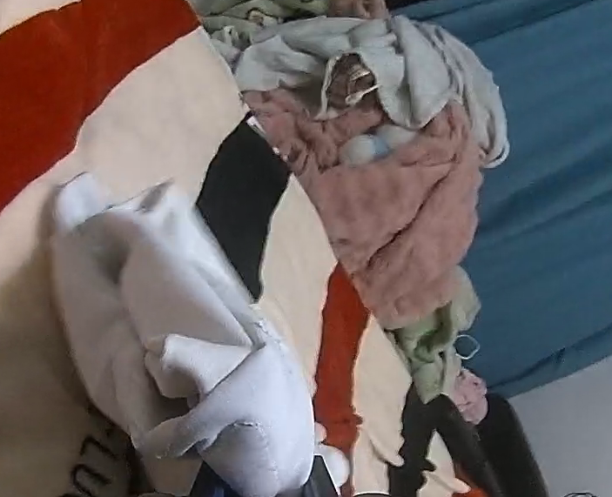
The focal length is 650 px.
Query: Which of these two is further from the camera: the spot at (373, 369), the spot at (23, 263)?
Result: the spot at (373, 369)
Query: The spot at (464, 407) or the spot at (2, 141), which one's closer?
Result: the spot at (2, 141)
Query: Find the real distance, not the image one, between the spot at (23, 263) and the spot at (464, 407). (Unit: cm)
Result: ~165 cm
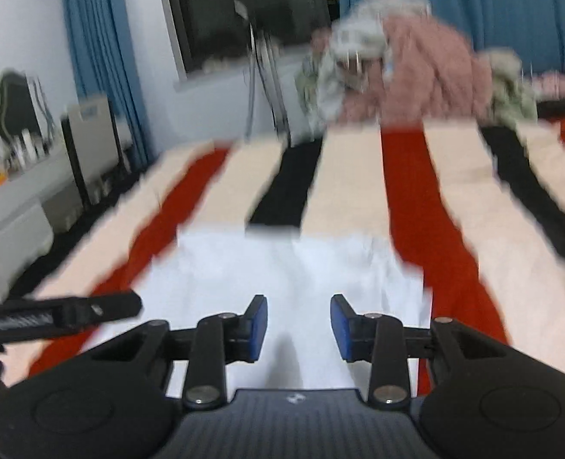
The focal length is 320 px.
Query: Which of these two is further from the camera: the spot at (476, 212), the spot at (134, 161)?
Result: the spot at (134, 161)
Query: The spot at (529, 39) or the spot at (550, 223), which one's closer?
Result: the spot at (550, 223)
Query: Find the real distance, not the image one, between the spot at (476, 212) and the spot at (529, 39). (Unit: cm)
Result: ~171 cm
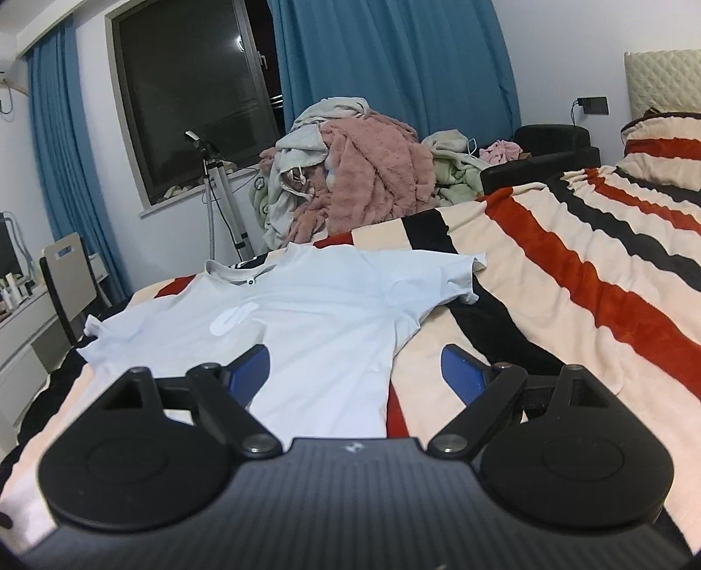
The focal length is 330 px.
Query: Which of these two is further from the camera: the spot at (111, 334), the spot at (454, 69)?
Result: the spot at (454, 69)
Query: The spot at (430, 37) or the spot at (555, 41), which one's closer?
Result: the spot at (555, 41)
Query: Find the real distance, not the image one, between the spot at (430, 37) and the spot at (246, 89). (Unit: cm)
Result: ~112 cm
